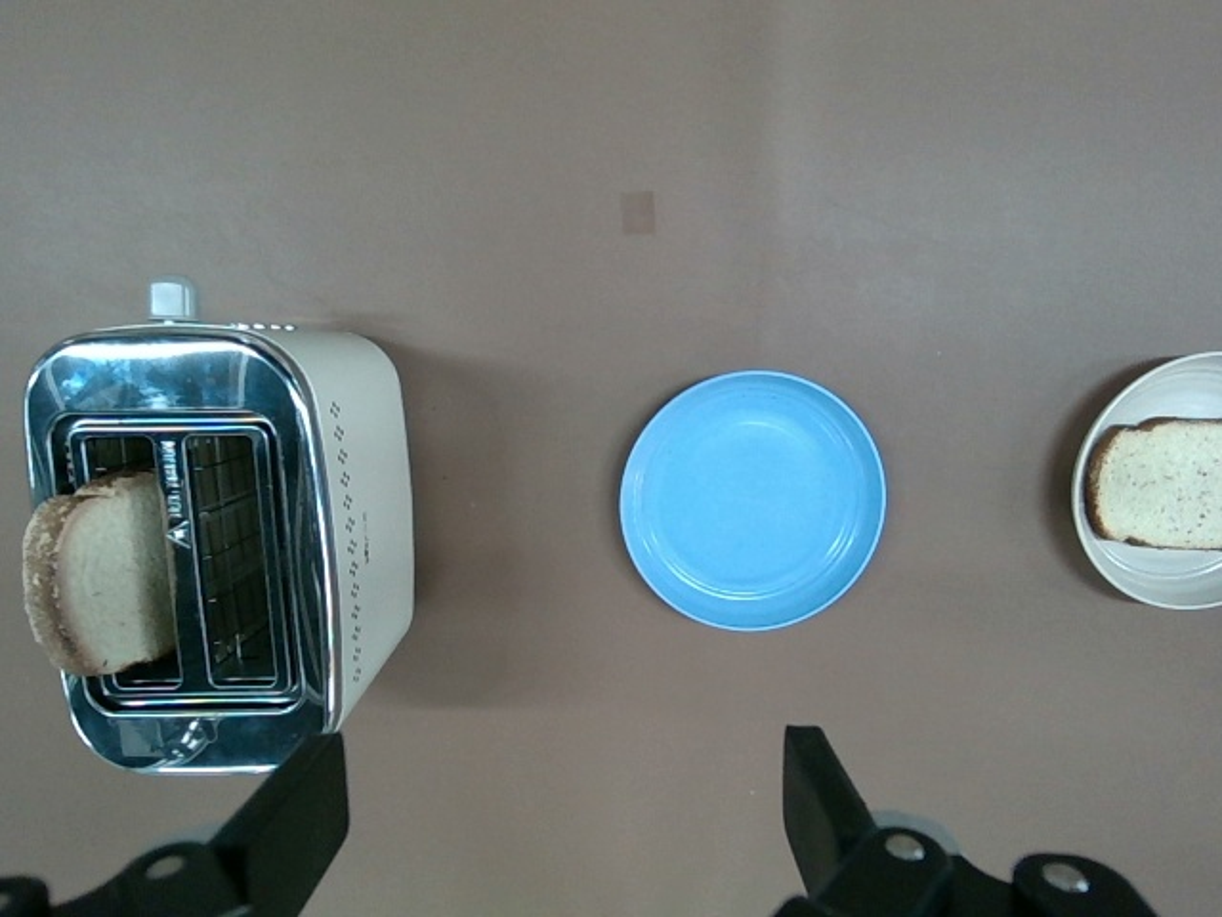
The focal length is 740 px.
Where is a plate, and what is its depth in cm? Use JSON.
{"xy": [753, 495], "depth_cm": 56.5}
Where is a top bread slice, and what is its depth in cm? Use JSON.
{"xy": [96, 558], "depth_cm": 36.5}
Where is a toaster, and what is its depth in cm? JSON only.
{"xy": [270, 430], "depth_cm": 37.7}
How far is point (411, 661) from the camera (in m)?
0.593
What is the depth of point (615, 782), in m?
0.613
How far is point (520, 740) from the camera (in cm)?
60.5
